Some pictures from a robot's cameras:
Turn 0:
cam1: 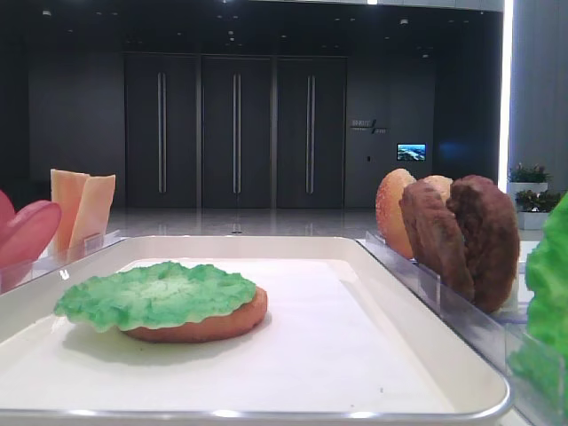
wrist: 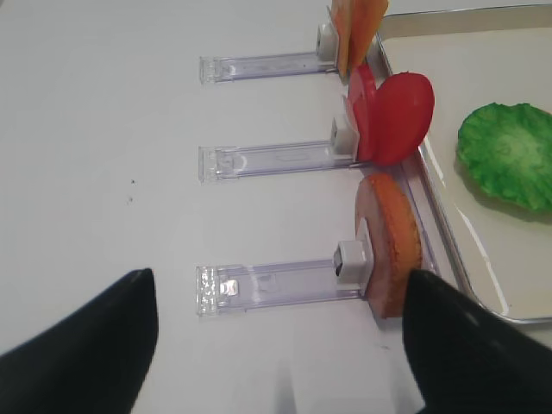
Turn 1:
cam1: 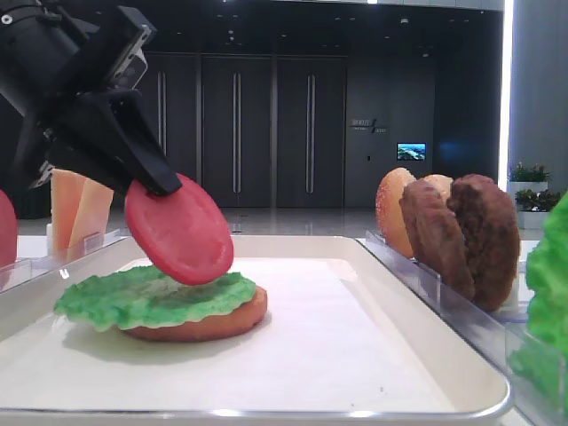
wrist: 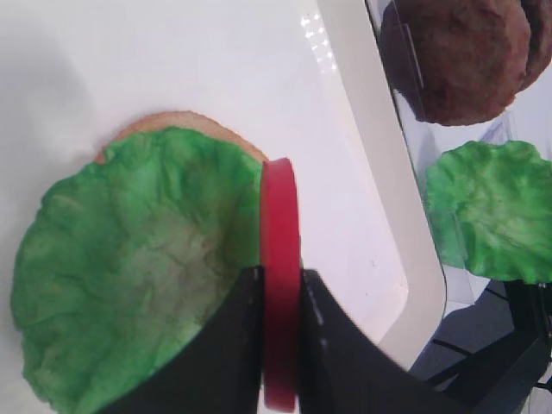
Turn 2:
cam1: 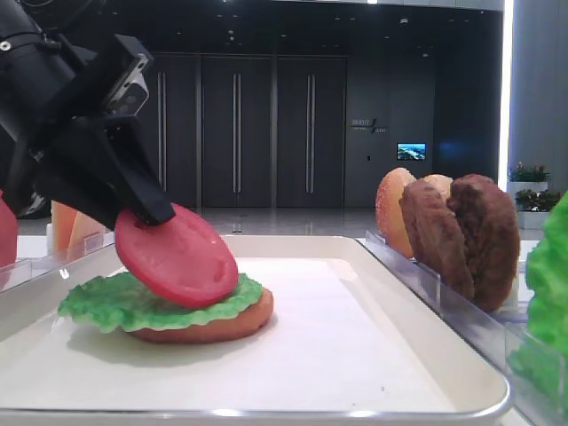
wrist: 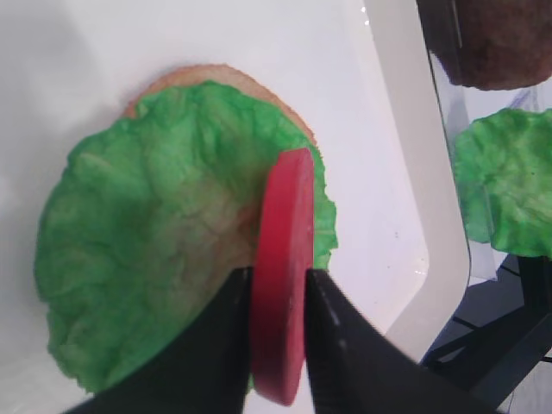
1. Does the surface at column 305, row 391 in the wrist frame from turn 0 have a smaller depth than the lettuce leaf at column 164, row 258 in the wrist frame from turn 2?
no
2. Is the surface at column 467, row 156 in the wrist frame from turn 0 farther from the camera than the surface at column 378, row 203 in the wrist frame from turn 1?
yes
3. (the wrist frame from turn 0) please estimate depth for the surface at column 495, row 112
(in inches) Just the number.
15.6
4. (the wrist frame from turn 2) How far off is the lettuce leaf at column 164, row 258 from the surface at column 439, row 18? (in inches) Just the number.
7.8
